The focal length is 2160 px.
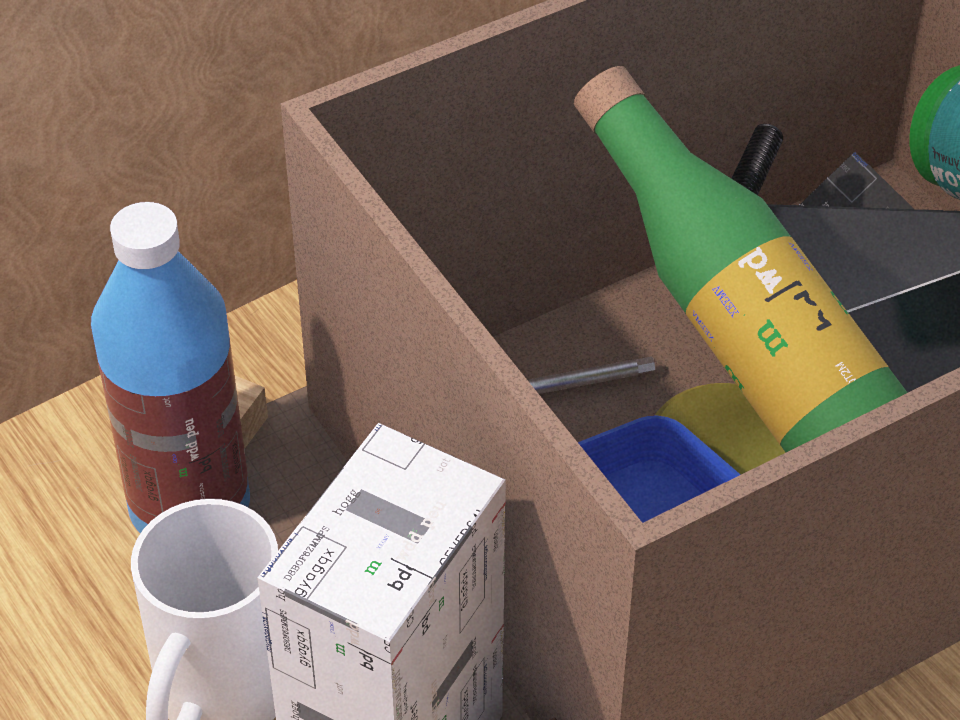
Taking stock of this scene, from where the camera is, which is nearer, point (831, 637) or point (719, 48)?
point (831, 637)

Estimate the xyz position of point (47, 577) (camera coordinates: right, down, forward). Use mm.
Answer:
(-220, 111, 1101)

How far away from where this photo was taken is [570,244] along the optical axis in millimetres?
1186

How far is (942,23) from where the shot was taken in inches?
47.26

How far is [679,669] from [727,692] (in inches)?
2.01

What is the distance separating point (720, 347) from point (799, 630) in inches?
5.19

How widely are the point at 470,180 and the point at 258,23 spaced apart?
1.722 ft

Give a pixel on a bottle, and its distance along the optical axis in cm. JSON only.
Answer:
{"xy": [739, 276], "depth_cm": 96.9}

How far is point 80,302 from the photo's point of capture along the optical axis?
1659mm

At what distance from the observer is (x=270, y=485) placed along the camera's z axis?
1140mm

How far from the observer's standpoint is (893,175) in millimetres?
1290

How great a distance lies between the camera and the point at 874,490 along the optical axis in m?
0.914

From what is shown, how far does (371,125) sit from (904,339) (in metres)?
0.276

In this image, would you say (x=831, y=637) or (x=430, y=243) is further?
(x=430, y=243)

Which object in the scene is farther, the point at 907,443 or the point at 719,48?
the point at 719,48

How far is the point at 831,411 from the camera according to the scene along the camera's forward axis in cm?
94.9

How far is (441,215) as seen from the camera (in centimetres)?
111.1

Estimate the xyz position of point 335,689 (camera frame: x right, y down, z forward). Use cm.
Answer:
(-6.0, 13.8, 90.5)
